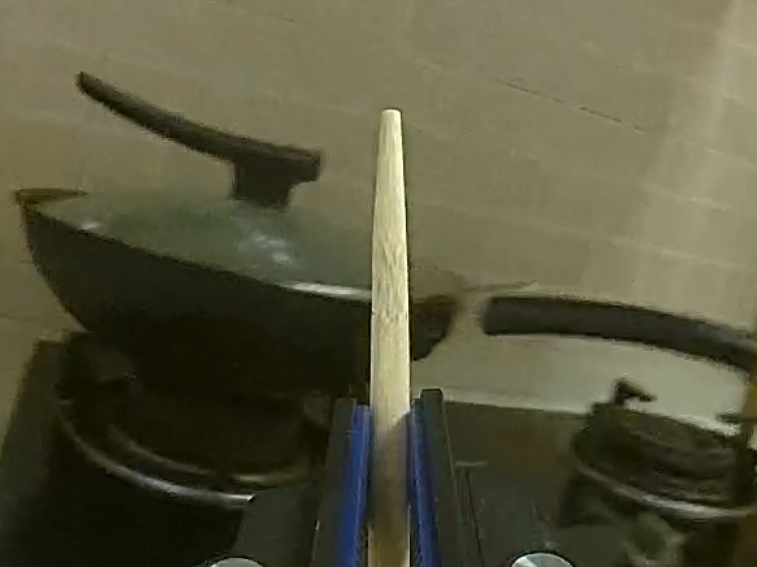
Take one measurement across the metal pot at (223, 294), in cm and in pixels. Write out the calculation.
Real size: about 17.4 cm
Opposite edges: (159, 382), (241, 135)
Size in pixels = sqrt((241 - 159)^2 + (382 - 135)^2) = 260 px
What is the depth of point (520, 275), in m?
0.93
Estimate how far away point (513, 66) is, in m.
0.89
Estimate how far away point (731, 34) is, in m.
0.99
